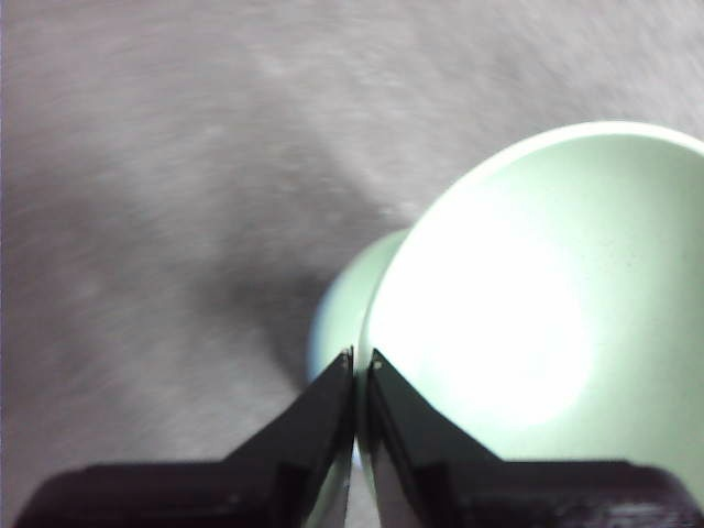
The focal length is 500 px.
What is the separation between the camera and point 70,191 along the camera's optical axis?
0.294 metres

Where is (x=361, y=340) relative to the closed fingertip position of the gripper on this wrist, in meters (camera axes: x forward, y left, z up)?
(0.001, 0.001, 0.011)

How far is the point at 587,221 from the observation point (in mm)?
165

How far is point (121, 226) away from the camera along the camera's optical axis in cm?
29.7

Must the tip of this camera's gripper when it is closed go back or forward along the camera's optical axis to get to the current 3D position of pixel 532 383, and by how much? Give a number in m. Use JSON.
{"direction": "forward", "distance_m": 0.059}

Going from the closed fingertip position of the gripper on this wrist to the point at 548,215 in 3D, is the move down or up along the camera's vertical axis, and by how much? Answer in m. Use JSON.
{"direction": "up", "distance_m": 0.046}

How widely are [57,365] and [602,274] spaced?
260 mm

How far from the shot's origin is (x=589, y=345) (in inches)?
7.16

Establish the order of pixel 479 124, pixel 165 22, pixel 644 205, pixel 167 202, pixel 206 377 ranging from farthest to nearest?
pixel 479 124 > pixel 165 22 > pixel 167 202 > pixel 206 377 > pixel 644 205

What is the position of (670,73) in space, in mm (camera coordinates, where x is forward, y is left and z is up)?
(583, -361, 223)

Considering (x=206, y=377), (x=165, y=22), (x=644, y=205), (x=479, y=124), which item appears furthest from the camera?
(x=479, y=124)

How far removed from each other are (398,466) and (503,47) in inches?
19.26

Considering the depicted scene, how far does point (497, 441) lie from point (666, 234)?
3.54 inches

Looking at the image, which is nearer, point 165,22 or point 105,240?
point 105,240

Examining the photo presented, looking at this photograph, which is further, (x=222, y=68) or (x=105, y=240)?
(x=222, y=68)

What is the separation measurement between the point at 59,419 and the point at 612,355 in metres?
0.256

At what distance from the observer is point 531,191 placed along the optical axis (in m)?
0.158

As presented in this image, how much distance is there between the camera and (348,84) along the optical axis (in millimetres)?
399

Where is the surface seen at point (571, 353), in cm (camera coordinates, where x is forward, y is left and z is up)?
(18.2, -7.7, -3.2)

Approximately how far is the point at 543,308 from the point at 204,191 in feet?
0.752

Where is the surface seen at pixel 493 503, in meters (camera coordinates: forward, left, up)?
(0.052, -0.014, -0.025)

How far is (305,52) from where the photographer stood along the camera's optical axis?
39.4 centimetres

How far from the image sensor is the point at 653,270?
6.77 inches

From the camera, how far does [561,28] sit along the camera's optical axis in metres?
0.534

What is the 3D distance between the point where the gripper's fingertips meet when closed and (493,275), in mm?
69

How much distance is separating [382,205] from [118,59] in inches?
7.99

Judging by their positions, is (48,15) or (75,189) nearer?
(75,189)
